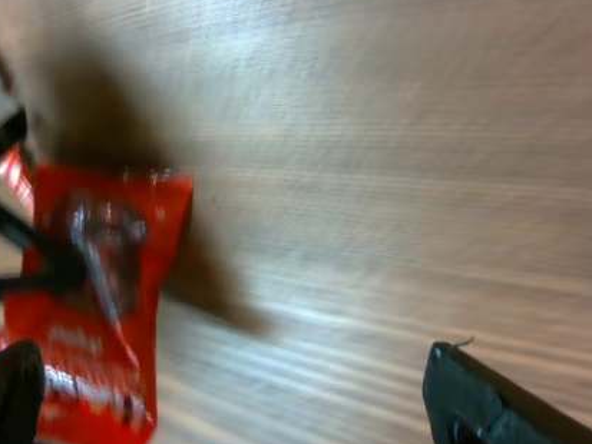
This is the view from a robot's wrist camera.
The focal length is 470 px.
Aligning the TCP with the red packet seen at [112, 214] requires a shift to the left.
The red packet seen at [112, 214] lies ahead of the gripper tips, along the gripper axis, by 16 cm.
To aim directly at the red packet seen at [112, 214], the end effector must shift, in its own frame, down.
